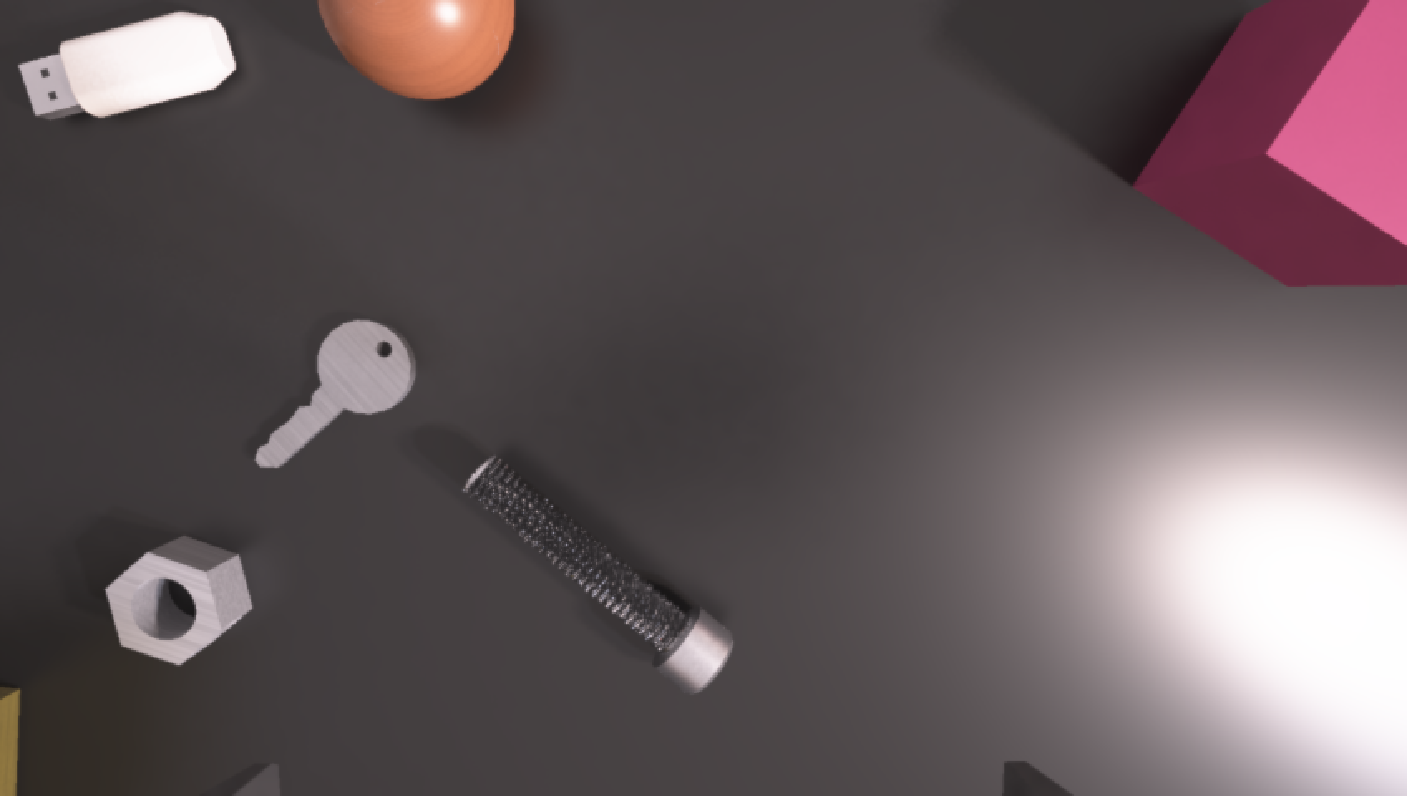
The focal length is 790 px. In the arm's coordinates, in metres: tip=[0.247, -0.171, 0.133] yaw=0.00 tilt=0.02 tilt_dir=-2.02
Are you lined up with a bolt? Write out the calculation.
Bolt: at (636, 602)
Where the gripper would land: (671, 571)
Gap right in the picture ≈ -0.008 m
Gap up in the picture ≈ -0.003 m
Picture right, in the arm's axes = (cos(yaw), sin(yaw)) = (cos(0.00), sin(0.00)) = (1.000, 0.000)
Picture up, in the arm's axes = (-sin(yaw), cos(yaw)) = (0.000, 1.000)
Move = gap right * picture right + gap up * picture up = -0.008 * (1.000, 0.000) + (-0.003) * (0.000, 1.000) = (-0.008, -0.003) m
New position = tip + move = (0.247, -0.171) + (-0.008, -0.003) = (0.239, -0.174) m
Distance to move = sqrt((-0.008)^2 + (-0.003)^2) = 0.009 m
Lined up (within 0.02 m)? 0.009 < 0.02, so yes
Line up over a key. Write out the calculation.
Key: at (347, 383)
Where the gripper would land: (671, 571)
Gap right in the picture ≈ -0.080 m
Gap up in the picture ≈ 0.049 m
Picture right, in the arm's axes = (cos(yaw), sin(yaw)) = (cos(0.00), sin(0.00)) = (1.000, 0.000)
Picture up, in the arm's axes = (-sin(yaw), cos(yaw)) = (0.000, 1.000)
Move = gap right * picture right + gap up * picture up = -0.080 * (1.000, 0.000) + 0.049 * (0.000, 1.000) = (-0.080, 0.049) m
New position = tip + move = (0.247, -0.171) + (-0.080, 0.049) = (0.167, -0.122) m
Distance to move = sqrt((-0.080)^2 + 0.049^2) = 0.094 m
Lined up to begin with (within 0.02 m)? 0.094 >= 0.02, so no
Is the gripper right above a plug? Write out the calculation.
Plug: at (130, 67)
Where the gripper would land: (671, 571)
Gap right in the picture ≈ -0.123 m
Gap up in the picture ≈ 0.123 m
Picture right, in the arm's axes = (cos(yaw), sin(yaw)) = (cos(0.00), sin(0.00)) = (1.000, 0.000)
Picture up, in the arm's axes = (-sin(yaw), cos(yaw)) = (0.000, 1.000)
Move = gap right * picture right + gap up * picture up = -0.123 * (1.000, 0.000) + 0.123 * (0.000, 1.000) = (-0.123, 0.123) m
New position = tip + move = (0.247, -0.171) + (-0.123, 0.123) = (0.124, -0.048) m
Distance to move = sqrt((-0.123)^2 + 0.123^2) = 0.174 m
Lined up (within 0.02 m)? 0.174 >= 0.02, so no
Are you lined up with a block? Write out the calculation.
Block: at (1299, 145)
Where the gripper would land: (671, 571)
Gap right in the picture ≈ 0.119 m
Gap up in the picture ≈ 0.099 m
Picture right, in the arm's axes = (cos(yaw), sin(yaw)) = (cos(0.00), sin(0.00)) = (1.000, 0.000)
Picture up, in the arm's axes = (-sin(yaw), cos(yaw)) = (0.000, 1.000)
Move = gap right * picture right + gap up * picture up = 0.119 * (1.000, 0.000) + 0.099 * (0.000, 1.000) = (0.119, 0.099) m
New position = tip + move = (0.247, -0.171) + (0.119, 0.099) = (0.366, -0.072) m
Distance to move = sqrt(0.119^2 + 0.099^2) = 0.155 m
Lined up (within 0.02 m)? 0.155 >= 0.02, so no
